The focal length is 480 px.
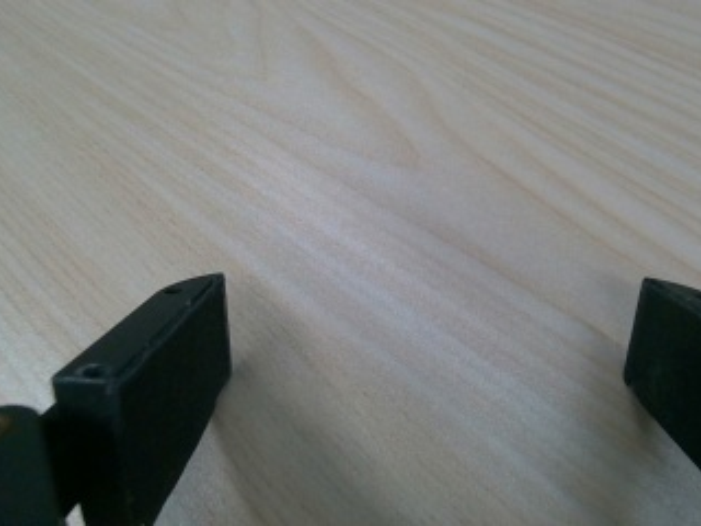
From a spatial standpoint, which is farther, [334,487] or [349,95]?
[349,95]

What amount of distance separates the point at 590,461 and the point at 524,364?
0.022 m

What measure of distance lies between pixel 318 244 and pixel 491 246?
0.139ft

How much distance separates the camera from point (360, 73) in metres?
0.145

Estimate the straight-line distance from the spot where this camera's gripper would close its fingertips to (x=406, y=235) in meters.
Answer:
0.015

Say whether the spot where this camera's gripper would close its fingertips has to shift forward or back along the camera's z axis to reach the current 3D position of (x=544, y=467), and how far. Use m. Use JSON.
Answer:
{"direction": "back", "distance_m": 0.021}

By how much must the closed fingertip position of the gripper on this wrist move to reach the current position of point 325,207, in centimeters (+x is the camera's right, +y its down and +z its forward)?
(-2.2, -2.1, 1.1)

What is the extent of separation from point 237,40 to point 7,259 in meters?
0.091

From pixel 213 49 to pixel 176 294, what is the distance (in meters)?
0.106

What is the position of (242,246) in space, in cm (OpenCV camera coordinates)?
(-2.6, -0.4, 11.8)

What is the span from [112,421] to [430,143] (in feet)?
0.338

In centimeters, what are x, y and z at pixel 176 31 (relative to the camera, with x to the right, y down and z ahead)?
(-5.6, -7.5, 15.7)

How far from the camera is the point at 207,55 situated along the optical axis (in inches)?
5.95

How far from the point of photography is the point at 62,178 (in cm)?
13.1

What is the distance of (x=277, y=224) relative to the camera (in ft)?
0.396

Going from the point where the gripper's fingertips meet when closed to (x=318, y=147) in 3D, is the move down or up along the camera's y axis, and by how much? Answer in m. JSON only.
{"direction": "up", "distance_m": 0.038}

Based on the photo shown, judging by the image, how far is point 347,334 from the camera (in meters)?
0.106

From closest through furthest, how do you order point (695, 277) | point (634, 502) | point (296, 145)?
point (634, 502)
point (695, 277)
point (296, 145)

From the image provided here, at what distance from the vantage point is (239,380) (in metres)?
0.103

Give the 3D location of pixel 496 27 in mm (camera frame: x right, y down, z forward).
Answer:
(47, -77, 152)

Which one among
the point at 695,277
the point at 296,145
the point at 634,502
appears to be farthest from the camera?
the point at 296,145

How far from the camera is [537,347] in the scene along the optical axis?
0.102 metres

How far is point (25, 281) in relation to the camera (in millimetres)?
117

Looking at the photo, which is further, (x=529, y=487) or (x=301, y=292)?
(x=301, y=292)

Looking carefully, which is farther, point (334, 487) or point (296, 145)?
point (296, 145)

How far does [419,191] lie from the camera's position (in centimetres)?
12.3

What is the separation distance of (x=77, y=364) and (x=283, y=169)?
0.266ft
